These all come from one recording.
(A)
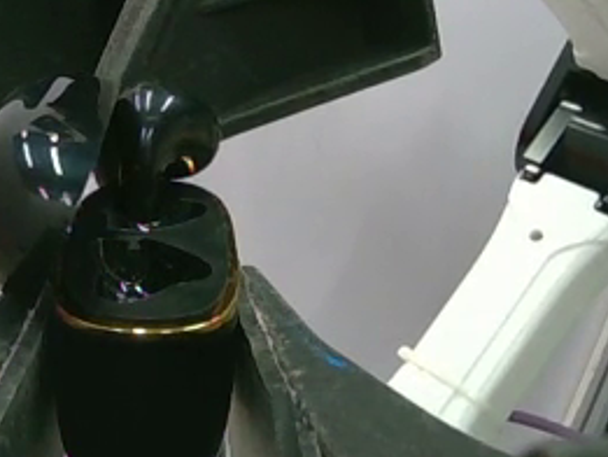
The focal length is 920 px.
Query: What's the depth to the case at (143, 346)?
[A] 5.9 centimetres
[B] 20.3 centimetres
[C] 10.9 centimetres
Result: [C]
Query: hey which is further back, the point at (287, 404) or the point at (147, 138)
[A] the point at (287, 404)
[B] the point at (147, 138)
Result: [B]
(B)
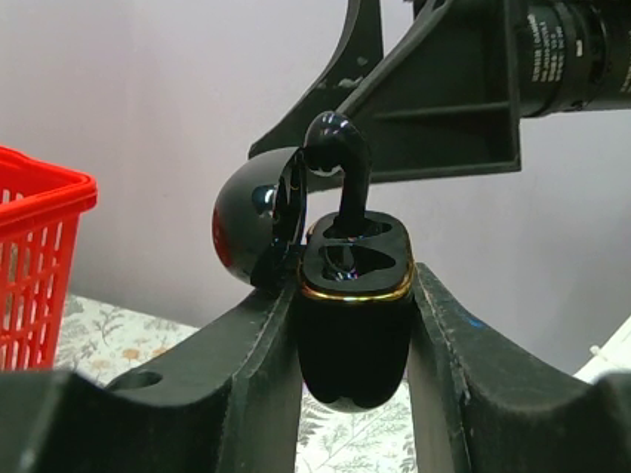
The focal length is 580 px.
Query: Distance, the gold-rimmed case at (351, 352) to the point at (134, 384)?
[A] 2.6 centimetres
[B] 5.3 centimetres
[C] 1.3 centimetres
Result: [B]
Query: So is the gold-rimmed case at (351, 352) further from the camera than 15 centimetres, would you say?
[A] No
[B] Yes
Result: [A]
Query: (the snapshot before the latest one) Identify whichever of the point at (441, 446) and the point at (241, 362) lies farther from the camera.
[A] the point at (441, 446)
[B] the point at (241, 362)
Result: [B]
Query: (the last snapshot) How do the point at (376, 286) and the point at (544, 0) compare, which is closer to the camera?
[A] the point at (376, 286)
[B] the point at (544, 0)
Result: [A]
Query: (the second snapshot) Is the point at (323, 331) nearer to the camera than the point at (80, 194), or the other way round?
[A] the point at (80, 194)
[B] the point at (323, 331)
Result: [B]
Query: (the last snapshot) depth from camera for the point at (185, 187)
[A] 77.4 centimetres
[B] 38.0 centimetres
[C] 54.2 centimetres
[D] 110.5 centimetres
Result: [A]
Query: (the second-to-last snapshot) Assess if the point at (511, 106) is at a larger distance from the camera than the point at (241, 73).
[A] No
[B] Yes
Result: [B]
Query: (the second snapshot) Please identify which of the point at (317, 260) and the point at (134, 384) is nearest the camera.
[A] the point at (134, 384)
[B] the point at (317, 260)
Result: [A]
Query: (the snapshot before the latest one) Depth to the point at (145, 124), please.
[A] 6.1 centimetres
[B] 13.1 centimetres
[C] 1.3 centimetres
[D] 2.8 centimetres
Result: [B]
